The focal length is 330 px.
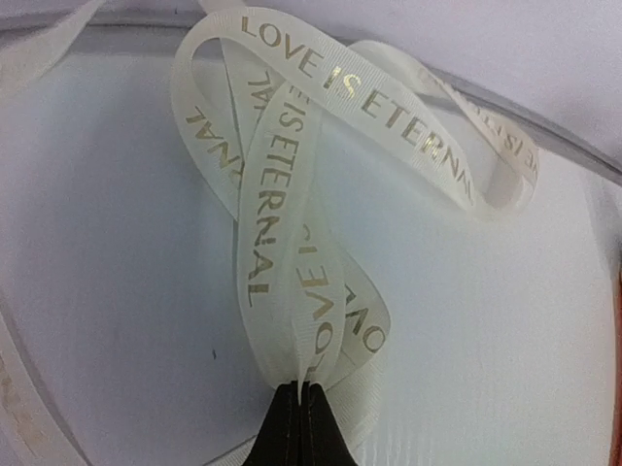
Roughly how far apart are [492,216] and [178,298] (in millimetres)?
137

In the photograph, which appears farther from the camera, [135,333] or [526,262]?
[526,262]

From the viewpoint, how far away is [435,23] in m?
0.147

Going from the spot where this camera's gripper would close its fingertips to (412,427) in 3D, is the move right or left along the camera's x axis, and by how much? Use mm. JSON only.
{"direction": "right", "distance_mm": 39}

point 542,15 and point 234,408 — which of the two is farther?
point 542,15

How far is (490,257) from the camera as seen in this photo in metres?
0.134

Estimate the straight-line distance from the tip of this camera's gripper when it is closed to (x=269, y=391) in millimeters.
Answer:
11

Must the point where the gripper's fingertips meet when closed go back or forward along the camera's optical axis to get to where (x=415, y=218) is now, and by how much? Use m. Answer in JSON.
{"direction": "forward", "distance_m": 0.032}

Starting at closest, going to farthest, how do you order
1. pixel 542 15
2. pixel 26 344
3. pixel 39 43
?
1. pixel 26 344
2. pixel 39 43
3. pixel 542 15

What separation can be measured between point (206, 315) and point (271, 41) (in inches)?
3.93

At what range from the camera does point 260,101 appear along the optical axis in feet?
0.368

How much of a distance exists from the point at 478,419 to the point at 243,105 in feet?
0.517

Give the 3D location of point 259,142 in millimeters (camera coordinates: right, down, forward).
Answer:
(-15, -28, 108)

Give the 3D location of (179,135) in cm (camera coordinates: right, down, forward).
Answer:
(-4.3, -3.2, 10.7)

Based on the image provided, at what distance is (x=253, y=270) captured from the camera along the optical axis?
0.327 ft

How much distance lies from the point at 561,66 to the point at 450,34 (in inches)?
3.47

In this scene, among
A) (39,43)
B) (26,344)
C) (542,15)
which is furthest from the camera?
(542,15)

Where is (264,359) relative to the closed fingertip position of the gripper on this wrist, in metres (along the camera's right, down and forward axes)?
(-0.012, -0.012, 0.001)

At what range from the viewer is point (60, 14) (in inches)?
4.33

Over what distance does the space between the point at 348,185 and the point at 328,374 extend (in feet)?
0.217

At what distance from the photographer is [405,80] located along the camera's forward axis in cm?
13.9

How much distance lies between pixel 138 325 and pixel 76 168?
60 millimetres

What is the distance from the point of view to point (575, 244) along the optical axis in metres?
0.159

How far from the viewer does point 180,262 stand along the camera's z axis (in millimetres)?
96

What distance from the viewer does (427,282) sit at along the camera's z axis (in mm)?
120

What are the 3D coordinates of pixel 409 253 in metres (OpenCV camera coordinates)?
(0.041, 0.010, 0.121)

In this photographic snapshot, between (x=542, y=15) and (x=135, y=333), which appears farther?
(x=542, y=15)
